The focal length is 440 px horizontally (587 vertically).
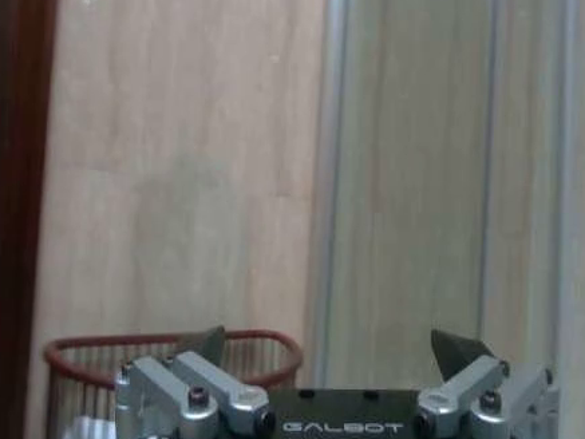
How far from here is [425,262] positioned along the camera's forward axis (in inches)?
28.03

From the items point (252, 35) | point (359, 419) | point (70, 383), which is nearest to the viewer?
point (359, 419)

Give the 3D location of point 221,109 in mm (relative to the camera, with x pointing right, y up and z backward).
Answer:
(-132, 157, -820)

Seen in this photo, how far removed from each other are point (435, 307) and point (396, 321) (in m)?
0.09

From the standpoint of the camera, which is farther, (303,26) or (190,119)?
(303,26)

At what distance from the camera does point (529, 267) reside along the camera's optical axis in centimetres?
136.7

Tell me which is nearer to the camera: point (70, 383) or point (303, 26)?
point (70, 383)

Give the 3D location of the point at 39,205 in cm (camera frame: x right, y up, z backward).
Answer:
(-37.7, 1.7, -66.3)

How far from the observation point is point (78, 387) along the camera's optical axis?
1.944 feet

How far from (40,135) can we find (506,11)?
71.1cm

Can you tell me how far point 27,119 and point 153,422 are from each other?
0.62 metres

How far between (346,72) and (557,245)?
48.7cm

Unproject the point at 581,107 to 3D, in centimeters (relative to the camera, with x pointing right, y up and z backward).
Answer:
(87.6, 25.4, -127.4)

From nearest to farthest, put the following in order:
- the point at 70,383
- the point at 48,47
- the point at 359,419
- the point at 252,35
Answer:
the point at 359,419 < the point at 70,383 < the point at 48,47 < the point at 252,35

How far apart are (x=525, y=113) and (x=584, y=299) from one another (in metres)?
0.46

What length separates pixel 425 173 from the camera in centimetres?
72.2

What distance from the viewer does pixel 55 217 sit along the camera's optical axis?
687 mm

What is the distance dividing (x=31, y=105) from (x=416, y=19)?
0.63 metres

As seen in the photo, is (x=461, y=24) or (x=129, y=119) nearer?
(x=461, y=24)

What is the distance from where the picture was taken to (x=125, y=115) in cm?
73.4

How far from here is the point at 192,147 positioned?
793 mm

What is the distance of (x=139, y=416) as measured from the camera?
16.0cm

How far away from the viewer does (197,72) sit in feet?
2.60
